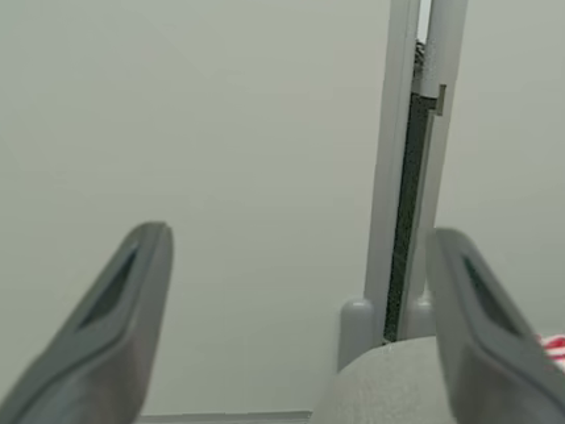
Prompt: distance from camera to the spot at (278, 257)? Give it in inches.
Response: Estimated at 29.2 inches.

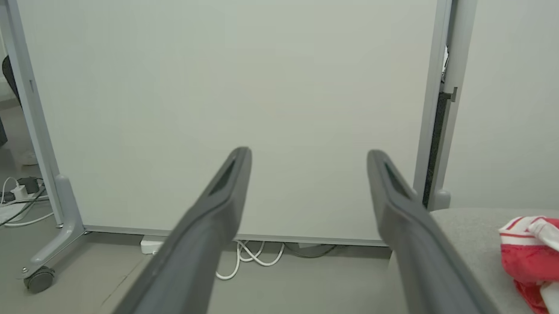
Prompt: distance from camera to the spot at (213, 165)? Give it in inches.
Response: Estimated at 30.9 inches.

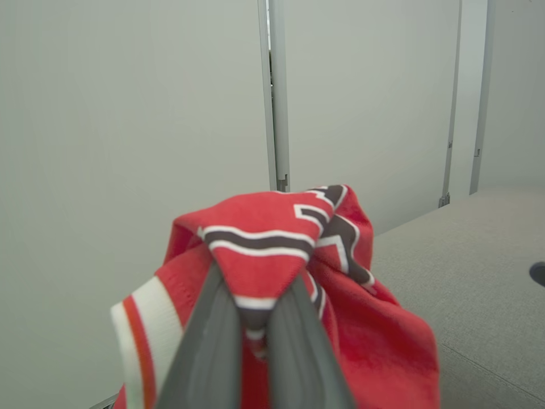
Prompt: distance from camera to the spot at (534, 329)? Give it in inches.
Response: Estimated at 15.3 inches.

